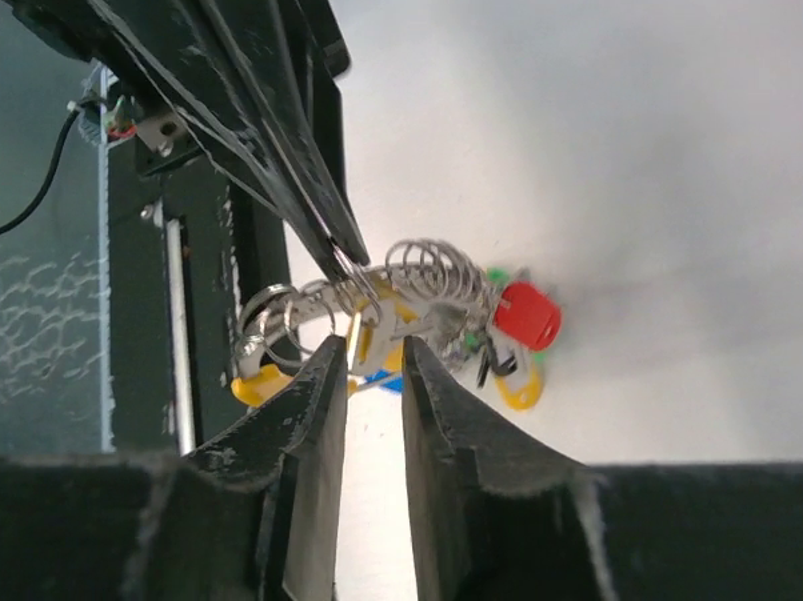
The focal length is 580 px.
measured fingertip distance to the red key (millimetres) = 111
